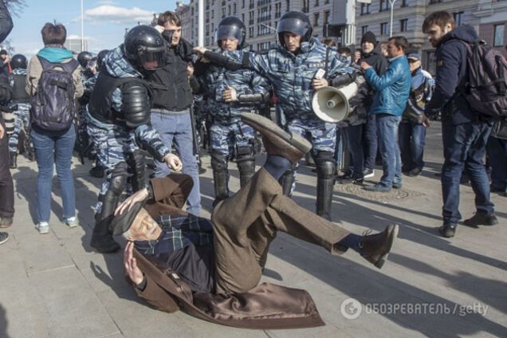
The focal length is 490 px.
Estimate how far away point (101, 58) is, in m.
5.863
